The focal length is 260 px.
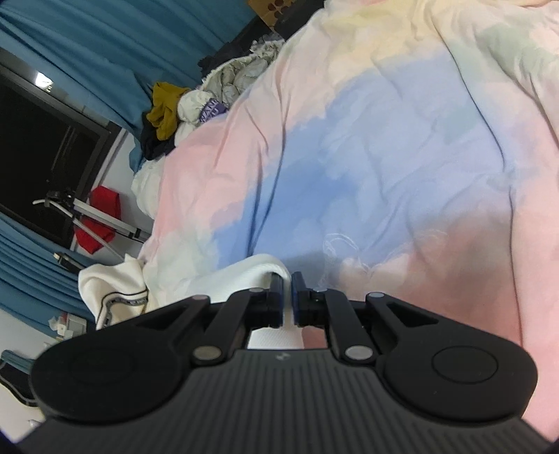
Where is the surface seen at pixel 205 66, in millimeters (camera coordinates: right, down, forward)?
(-360, -687, 987)

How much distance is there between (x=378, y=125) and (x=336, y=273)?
6.18 inches

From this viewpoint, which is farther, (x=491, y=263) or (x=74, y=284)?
(x=74, y=284)

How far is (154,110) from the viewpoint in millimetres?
977

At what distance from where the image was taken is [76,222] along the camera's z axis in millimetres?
1035

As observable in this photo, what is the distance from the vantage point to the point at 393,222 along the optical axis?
0.670 feet

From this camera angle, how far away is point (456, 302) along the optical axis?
14.7 centimetres

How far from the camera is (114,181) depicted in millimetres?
1292

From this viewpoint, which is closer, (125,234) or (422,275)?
(422,275)

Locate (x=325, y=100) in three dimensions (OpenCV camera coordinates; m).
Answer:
(0.054, -0.159, 0.320)

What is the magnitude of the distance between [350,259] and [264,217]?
11.9cm

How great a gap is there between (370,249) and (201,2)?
1.555 metres

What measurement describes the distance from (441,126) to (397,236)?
0.114 metres

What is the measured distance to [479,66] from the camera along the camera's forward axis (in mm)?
173

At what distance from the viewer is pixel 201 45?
1.155 m

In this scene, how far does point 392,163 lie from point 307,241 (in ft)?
0.361

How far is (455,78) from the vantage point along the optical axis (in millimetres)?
197

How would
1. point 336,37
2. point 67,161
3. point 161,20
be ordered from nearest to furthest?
point 336,37, point 161,20, point 67,161

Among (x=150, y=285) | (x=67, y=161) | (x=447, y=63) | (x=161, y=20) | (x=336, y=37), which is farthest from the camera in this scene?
(x=67, y=161)

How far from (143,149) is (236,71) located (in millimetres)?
566

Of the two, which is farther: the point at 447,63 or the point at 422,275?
the point at 447,63

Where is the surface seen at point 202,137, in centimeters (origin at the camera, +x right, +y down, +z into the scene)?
(-16.2, -16.0, 47.7)

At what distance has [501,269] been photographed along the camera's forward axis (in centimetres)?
13.0
